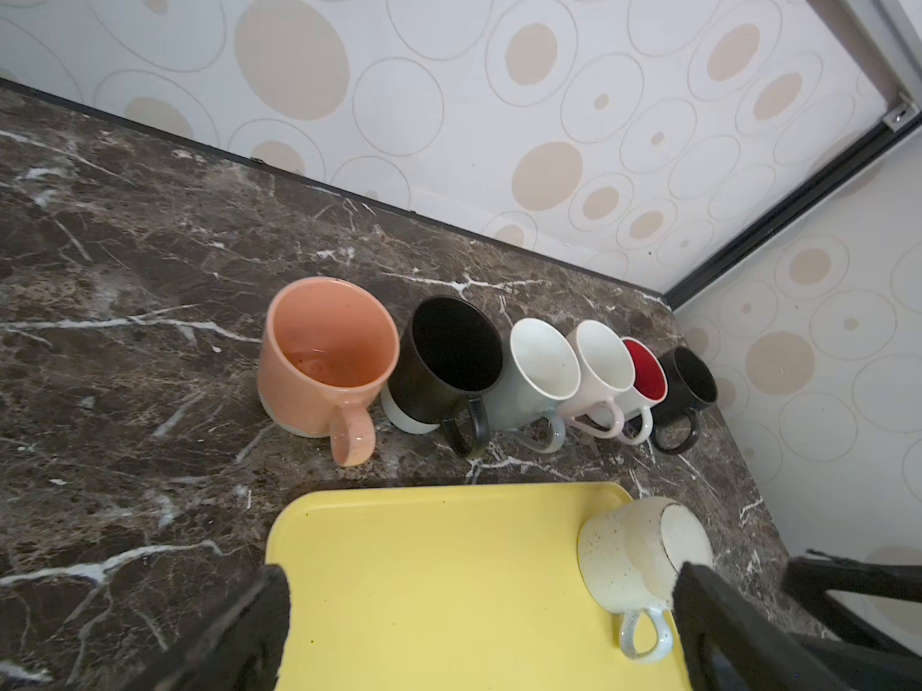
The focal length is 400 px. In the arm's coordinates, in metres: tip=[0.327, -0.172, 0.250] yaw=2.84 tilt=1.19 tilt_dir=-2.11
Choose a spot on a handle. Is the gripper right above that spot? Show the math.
Handle: pixel (663, 646)
Going straight down, the gripper lands at: (290, 660)
Offset right in the picture ≈ 0.286 m
Offset up in the picture ≈ 0.011 m
Picture right, in the arm's axes = (cos(yaw), sin(yaw)) = (cos(2.84), sin(2.84)) = (-0.955, 0.297)
Picture up, in the arm's axes = (-sin(yaw), cos(yaw)) = (-0.297, -0.955)
Move = offset right · picture right + offset up · picture up = 0.286 · (-0.955, 0.297) + 0.011 · (-0.297, -0.955) = (-0.276, 0.074) m
Goal = tip + move = (0.327, -0.172) + (-0.276, 0.074) = (0.051, -0.098) m
Length of the move = √((-0.276)² + 0.074²) = 0.286 m
Lined up (within 0.02 m)? 0.286 ≥ 0.02, so no
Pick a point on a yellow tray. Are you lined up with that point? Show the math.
Yellow tray: pixel (447, 619)
Going straight down, the gripper lands at: (290, 660)
Offset right in the picture ≈ 0.108 m
Offset up in the picture ≈ 0.026 m
Picture right, in the arm's axes = (cos(yaw), sin(yaw)) = (cos(2.84), sin(2.84)) = (-0.955, 0.297)
Picture up, in the arm's axes = (-sin(yaw), cos(yaw)) = (-0.297, -0.955)
Move = offset right · picture right + offset up · picture up = 0.108 · (-0.955, 0.297) + 0.026 · (-0.297, -0.955) = (-0.111, 0.007) m
Goal = tip + move = (0.327, -0.172) + (-0.111, 0.007) = (0.216, -0.165) m
Length of the move = √((-0.111)² + 0.007²) = 0.111 m
Lined up (within 0.02 m)? 0.111 ≥ 0.02, so no
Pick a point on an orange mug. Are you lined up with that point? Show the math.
Orange mug: pixel (330, 349)
Going straight down, the gripper lands at: (290, 660)
Offset right in the picture ≈ -0.028 m (as if seen from straight overhead; perspective puts the point's pixel right of the landing spot)
Offset up in the picture ≈ 0.208 m
Picture right, in the arm's axes = (cos(yaw), sin(yaw)) = (cos(2.84), sin(2.84)) = (-0.955, 0.297)
Picture up, in the arm's axes = (-sin(yaw), cos(yaw)) = (-0.297, -0.955)
Move = offset right · picture right + offset up · picture up = -0.028 · (-0.955, 0.297) + 0.208 · (-0.297, -0.955) = (-0.035, -0.207) m
Goal = tip + move = (0.327, -0.172) + (-0.035, -0.207) = (0.292, -0.379) m
Length of the move = √((-0.035)² + (-0.207)²) = 0.210 m
Lined up (within 0.02 m)? 0.210 ≥ 0.02, so no
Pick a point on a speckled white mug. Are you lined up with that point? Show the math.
Speckled white mug: pixel (639, 541)
Going straight down, the gripper lands at: (290, 660)
Offset right in the picture ≈ 0.249 m
Offset up in the picture ≈ 0.079 m
Picture right, in the arm's axes = (cos(yaw), sin(yaw)) = (cos(2.84), sin(2.84)) = (-0.955, 0.297)
Picture up, in the arm's axes = (-sin(yaw), cos(yaw)) = (-0.297, -0.955)
Move = offset right · picture right + offset up · picture up = 0.249 · (-0.955, 0.297) + 0.079 · (-0.297, -0.955) = (-0.261, -0.001) m
Goal = tip + move = (0.327, -0.172) + (-0.261, -0.001) = (0.066, -0.173) m
Length of the move = √((-0.261)² + (-0.001)²) = 0.261 m
Lined up (within 0.02 m)? 0.261 ≥ 0.02, so no
